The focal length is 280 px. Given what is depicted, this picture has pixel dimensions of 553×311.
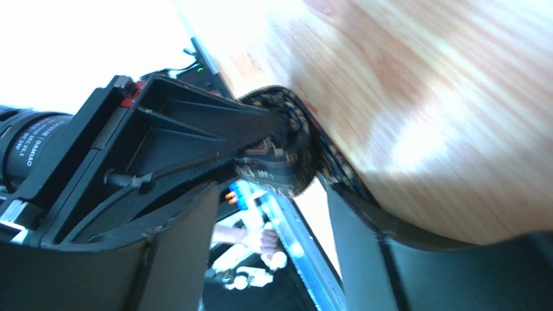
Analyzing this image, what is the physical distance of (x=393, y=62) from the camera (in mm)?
73

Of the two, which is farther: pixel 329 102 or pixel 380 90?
pixel 329 102

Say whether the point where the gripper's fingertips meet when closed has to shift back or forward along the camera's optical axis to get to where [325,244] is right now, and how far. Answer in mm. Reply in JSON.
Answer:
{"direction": "forward", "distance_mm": 128}

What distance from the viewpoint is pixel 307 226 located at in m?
0.341

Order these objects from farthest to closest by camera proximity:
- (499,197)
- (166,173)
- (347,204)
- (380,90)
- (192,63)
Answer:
(192,63), (166,173), (347,204), (380,90), (499,197)

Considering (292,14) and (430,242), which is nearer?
(430,242)

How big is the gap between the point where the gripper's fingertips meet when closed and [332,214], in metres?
0.034

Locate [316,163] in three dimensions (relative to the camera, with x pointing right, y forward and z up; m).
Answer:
(0.025, 0.161, -0.005)

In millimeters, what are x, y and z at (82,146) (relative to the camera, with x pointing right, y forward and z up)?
(-93, 134, 4)

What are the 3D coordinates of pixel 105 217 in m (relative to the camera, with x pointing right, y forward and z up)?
(-0.073, 0.120, -0.028)

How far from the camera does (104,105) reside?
5.73 inches

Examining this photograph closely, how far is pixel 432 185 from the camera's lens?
0.081 metres

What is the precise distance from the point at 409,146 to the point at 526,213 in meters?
0.032

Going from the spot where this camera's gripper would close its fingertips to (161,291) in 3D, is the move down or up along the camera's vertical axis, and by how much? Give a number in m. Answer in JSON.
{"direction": "down", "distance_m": 0.022}

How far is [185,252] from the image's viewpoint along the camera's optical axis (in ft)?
0.321

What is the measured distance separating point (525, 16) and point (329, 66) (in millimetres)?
67

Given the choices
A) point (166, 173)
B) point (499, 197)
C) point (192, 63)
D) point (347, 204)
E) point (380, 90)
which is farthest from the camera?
point (192, 63)

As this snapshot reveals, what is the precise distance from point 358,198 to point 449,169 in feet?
0.147

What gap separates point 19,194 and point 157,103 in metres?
0.075

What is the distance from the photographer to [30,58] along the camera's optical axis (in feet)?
2.490

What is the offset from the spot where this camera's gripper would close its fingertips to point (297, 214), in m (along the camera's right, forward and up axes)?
(0.031, 0.214, -0.061)

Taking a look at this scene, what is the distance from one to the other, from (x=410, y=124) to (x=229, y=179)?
114mm

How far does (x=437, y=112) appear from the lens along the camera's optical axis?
0.219 ft

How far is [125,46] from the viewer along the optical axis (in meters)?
0.781

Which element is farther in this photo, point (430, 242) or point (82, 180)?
point (82, 180)

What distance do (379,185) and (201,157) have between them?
0.084 meters

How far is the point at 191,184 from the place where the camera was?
0.151 m
